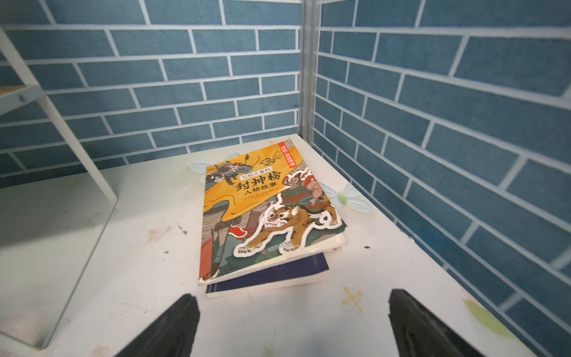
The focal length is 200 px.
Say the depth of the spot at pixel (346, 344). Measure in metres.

0.181 metres

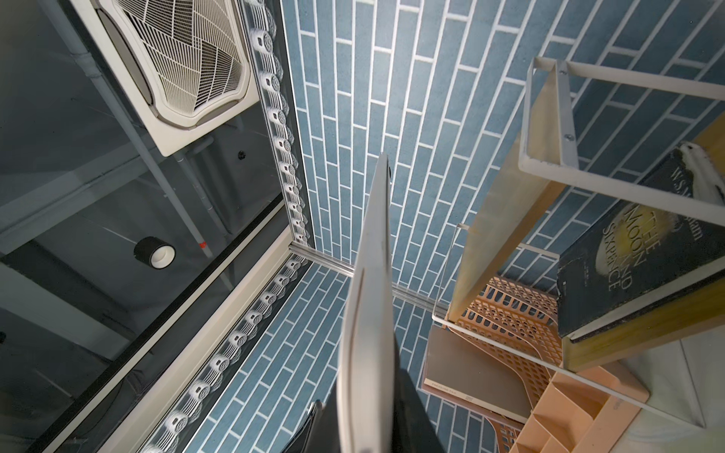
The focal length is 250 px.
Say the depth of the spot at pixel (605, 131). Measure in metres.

0.445 metres

